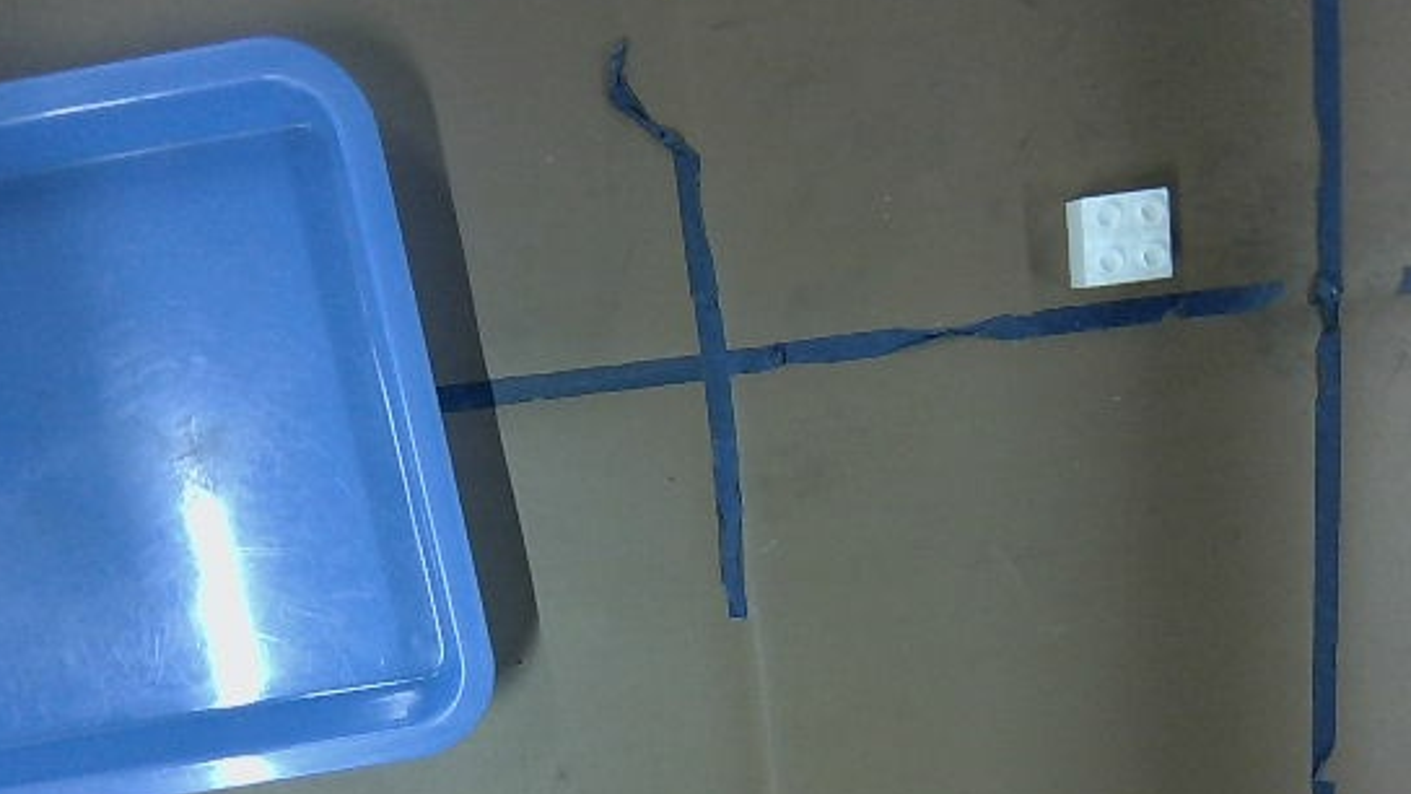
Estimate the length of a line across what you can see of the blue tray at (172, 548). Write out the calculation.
True size ≈ 26.4 cm
Edge pixels: (76, 73), (190, 791)
Size in the image = √((190 - 76)² + (791 - 73)²) = 727 px
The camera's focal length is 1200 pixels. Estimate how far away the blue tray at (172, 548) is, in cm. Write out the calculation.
Depth = focal length · true size / size in the image = 1200 · 26.4 / 727 = 43.6 cm
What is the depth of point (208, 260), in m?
0.45
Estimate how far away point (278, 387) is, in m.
0.46
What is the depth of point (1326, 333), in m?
0.47
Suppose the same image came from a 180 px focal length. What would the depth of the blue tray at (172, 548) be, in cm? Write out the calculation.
Depth = focal length · true size / size in the image = 180 · 26.4 / 727 = 6.5 cm
